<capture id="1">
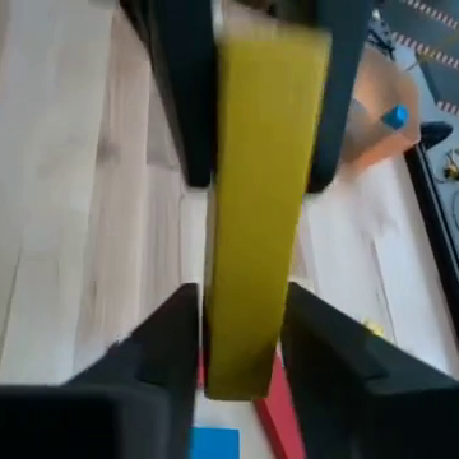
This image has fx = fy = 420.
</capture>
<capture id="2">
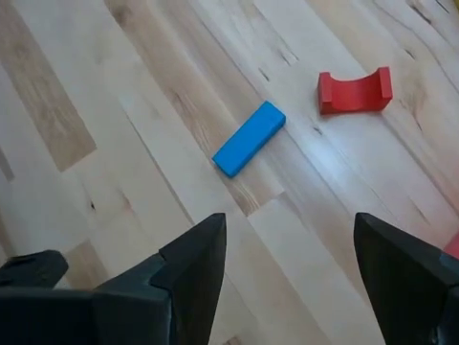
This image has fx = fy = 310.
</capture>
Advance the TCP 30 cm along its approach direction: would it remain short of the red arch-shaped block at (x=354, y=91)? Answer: No
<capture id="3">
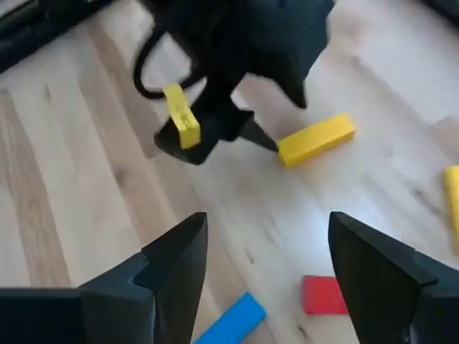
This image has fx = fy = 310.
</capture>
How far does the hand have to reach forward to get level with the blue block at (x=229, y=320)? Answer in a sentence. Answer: The fingertips would draw level with the blue block at (x=229, y=320) after a forward move of 10.8 cm.
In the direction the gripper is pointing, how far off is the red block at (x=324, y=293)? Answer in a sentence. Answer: Counting only the direction the gripper points, the red block at (x=324, y=293) is ahead of the jaw tips by 10.8 cm.
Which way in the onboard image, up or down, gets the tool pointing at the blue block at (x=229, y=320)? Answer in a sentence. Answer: To aim directly at the blue block at (x=229, y=320), the end effector must shift, in its own camera frame, down.
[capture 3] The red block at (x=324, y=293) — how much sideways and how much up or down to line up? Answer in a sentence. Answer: The in-plane displacement between the gripper axis and the red block at (x=324, y=293) amounts to 6.1 cm to the right and 12.7 cm down.
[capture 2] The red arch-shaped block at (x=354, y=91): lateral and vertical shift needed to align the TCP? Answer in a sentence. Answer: For a straight-on approach to the red arch-shaped block at (x=354, y=91), shift the end effector 7.7 cm to the right and 2.6 cm up.
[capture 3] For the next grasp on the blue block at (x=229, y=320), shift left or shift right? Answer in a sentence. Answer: To center on the blue block at (x=229, y=320), the arm must translate left.
